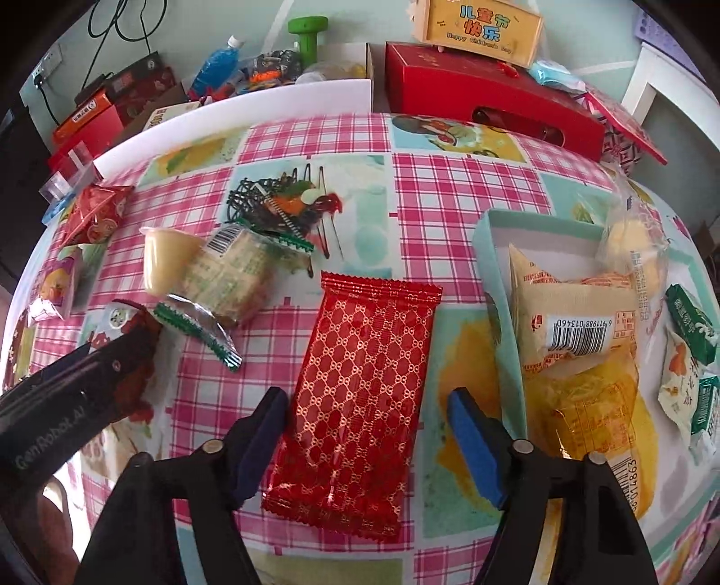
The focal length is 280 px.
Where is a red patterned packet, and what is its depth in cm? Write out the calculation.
Position in the image: (360, 400)
Endpoints: (294, 393), (418, 415)
Size in the image = √((418 − 294)² + (415 − 393)²) = 126 px
Physical size ≈ 5.5 cm
Depth = focal length × physical size ÷ size in the image = 280 × 5.5 ÷ 126 = 12.2 cm
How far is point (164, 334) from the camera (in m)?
0.136
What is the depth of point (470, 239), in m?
0.163
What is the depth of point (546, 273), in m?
0.103
